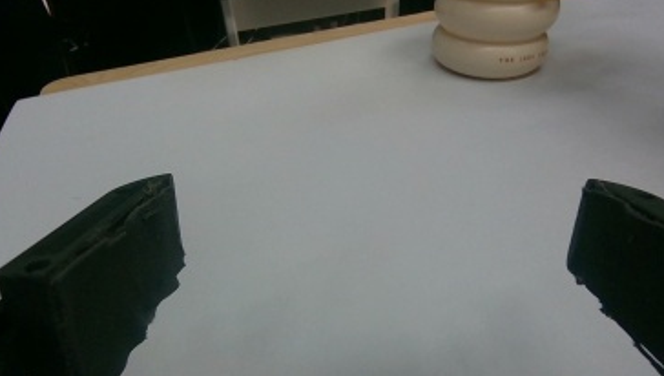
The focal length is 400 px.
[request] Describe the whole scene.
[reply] Two dark gripper fingers with ragged edges reach in from the left and right over a mostly empty pale tabletop. A cream-coloured, rounded object with stacked ring-like bulges stands near the far edge, partly cut off by the top of the picture. The background beyond the table is mostly dark.
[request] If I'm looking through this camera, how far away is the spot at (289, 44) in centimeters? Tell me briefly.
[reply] Approximately 49.1 cm.
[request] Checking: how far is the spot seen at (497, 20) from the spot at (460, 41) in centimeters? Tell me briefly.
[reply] They're about 3.4 cm apart.
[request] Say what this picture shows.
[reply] It shows a view between two gripper fingers of a pale table with a rounded, ridged object standing towards the back.
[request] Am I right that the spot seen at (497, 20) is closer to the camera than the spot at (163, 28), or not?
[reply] yes
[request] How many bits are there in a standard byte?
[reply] Eight bits
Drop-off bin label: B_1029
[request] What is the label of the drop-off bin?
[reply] B_1029
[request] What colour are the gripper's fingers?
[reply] The gripper's fingers are a very dark, nearly black colour.
